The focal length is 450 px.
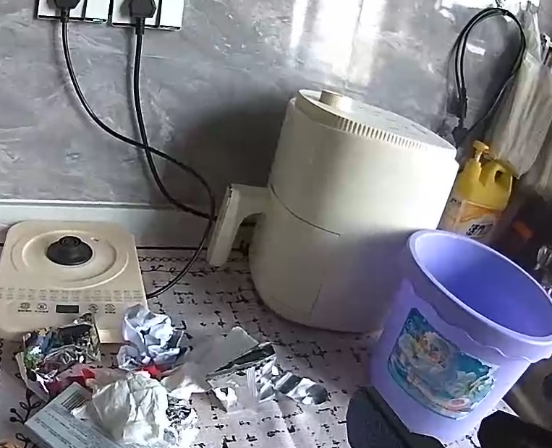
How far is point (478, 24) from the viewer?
26.83 inches

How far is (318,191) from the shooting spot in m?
0.47

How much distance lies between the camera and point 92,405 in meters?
0.32

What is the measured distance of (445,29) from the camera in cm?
66.4

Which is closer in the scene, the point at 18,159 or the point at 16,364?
the point at 16,364

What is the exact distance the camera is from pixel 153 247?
61.0cm

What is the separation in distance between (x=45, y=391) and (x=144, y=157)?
1.133ft

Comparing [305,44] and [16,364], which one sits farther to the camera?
[305,44]

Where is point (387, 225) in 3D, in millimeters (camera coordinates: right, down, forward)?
(122, 0, 476)

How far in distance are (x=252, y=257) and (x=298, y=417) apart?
0.776 feet

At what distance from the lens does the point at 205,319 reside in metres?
0.50

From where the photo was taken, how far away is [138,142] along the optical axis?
53.1 centimetres

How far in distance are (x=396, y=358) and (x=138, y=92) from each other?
0.43 meters

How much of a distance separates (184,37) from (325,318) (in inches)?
15.25

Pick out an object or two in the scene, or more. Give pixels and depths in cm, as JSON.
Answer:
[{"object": "white tissue", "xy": [129, 410], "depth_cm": 30.3}, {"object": "empty purple bucket", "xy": [466, 334], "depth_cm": 35.3}, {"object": "white air fryer", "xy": [350, 218], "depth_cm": 46.9}, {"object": "flat grey box", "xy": [97, 446], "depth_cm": 28.6}, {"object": "cream induction hob", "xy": [61, 276], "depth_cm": 45.2}]

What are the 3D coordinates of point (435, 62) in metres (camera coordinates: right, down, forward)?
(0.279, -0.270, 0.685)

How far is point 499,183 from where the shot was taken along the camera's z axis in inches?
31.46

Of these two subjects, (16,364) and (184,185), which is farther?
(184,185)
